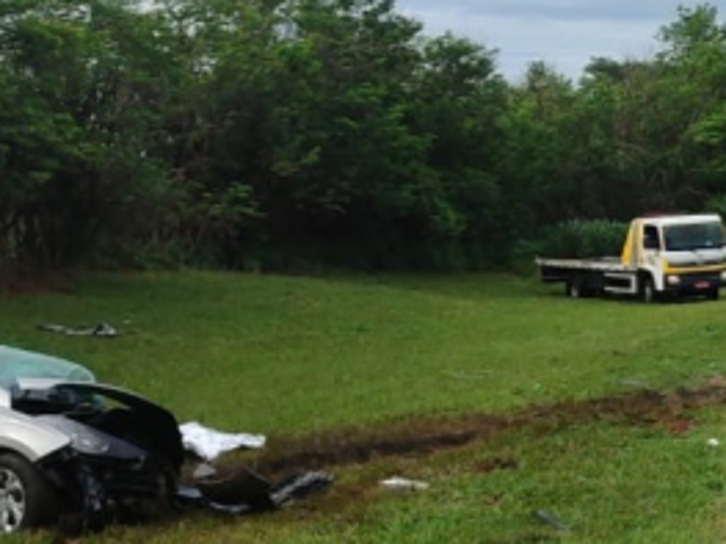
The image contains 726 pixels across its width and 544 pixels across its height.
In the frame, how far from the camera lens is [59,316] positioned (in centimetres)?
2399

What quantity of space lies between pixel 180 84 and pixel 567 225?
1948 cm

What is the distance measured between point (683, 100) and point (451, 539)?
51.9m

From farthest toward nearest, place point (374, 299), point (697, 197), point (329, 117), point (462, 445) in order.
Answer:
point (697, 197)
point (329, 117)
point (374, 299)
point (462, 445)

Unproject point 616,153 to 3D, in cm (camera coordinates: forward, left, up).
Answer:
(5387, -1032, 483)

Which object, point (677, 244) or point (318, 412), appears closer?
point (318, 412)

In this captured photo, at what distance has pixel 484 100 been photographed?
46.4 m

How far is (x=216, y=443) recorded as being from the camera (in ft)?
38.0

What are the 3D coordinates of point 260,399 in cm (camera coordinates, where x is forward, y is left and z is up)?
(1539, 117, -146)

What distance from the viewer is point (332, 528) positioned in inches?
327

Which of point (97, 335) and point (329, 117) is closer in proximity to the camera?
point (97, 335)

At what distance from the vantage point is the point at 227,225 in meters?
38.2

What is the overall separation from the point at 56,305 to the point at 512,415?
1394cm

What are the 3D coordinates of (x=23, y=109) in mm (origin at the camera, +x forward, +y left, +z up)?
(24158, 5948, 2851)

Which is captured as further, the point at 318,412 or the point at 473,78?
the point at 473,78

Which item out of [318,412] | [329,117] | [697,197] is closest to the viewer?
[318,412]

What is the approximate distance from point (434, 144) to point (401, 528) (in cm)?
3791

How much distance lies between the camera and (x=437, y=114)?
4488 cm

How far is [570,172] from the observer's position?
53.3 meters

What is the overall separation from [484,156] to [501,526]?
39.5m

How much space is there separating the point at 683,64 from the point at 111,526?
5594 centimetres

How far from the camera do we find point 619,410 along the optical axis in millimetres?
13600

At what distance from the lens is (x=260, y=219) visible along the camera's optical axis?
4017 cm
